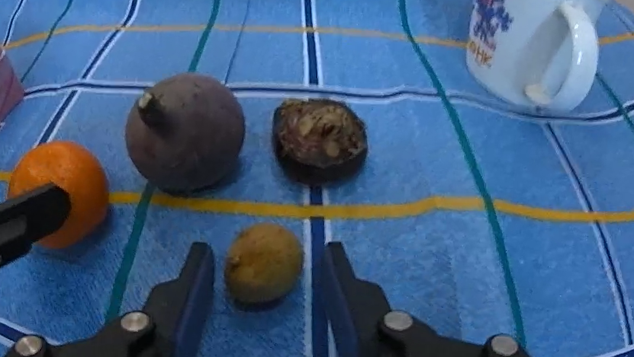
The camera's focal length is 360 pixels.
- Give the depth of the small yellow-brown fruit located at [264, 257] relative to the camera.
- 115 millimeters.
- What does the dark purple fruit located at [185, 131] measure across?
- 49 millimeters.
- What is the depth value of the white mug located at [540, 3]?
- 139 millimeters.
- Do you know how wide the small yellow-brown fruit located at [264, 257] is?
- 26 millimeters.
